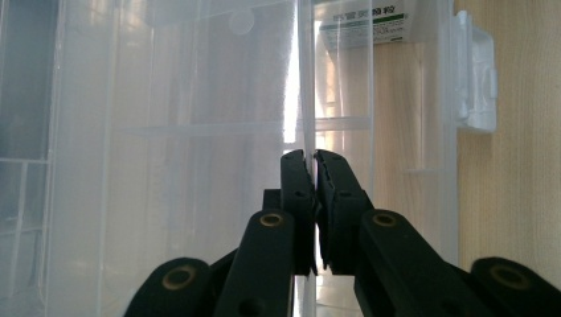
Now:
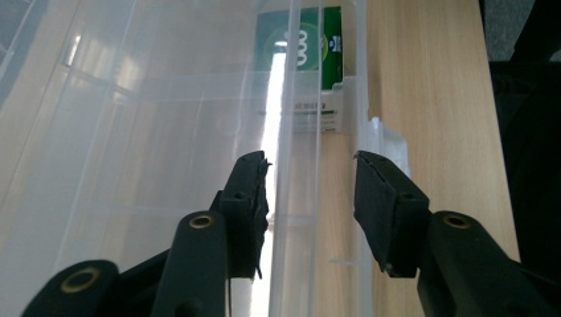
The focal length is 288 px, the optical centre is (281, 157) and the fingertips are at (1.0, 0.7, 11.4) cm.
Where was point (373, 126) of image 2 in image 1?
[460, 21]
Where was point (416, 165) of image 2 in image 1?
[506, 67]
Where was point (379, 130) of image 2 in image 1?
[466, 25]
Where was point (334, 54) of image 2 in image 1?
out of view
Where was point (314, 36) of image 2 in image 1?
out of view
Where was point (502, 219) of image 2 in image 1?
out of view
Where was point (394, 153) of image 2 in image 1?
[478, 56]
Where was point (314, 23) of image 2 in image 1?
out of view
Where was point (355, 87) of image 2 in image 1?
out of view
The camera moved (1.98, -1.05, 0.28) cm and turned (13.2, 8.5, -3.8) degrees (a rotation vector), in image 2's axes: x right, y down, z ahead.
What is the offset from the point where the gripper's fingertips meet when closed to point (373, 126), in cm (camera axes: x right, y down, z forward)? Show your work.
Match in image 1: (460, 21)
Lens distortion: small
With the camera's turn undone = (460, 21) rotated by (-13.2, -8.5, 3.8) degrees = (401, 111)
Shift in x = 401 - 373 = 28 px
Pixels from centre = 401 - 281 = 120 px
Depth = (focal length · move right - pixels from centre · move ahead) / shift = (288 · 1.98 - 120 · 0.28) / 28 = (570.24 - 33.6) / 28 = 536.64 / 28 = 19.2 cm
Right of the camera = (x - centre x) · depth / focal length = (373 - 281) · 19.2 / 288 = 6.1 cm
Down from the camera = (y - centre y) · depth / focal length = (126 - 157) · 19.2 / 288 = -2.1 cm
From the fingertips = (right, down, depth) - fingertips = (6.1, -2.1, 19.2) - (1.0, 0.7, 11.4) = (5.1, -2.8, 7.8) cm
Between the fingers? no
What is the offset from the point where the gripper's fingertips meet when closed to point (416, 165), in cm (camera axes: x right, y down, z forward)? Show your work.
Match in image 1: (506, 67)
Lens distortion: small, but there's too little parallax to triangulate reliably
Depth by eye ≈ 26.7 cm
Right of the camera = (x - centre x) · depth / focal length = (416 - 281) · 26.7 / 288 = 12.5 cm
Down from the camera = (y - centre y) · depth / focal length = (165 - 157) · 26.7 / 288 = 0.7 cm
From the fingertips = (right, down, depth) - fingertips = (12.5, 0.7, 26.7) - (1.0, 0.7, 11.4) = (11.5, 0.0, 15.3) cm
Between the fingers? no
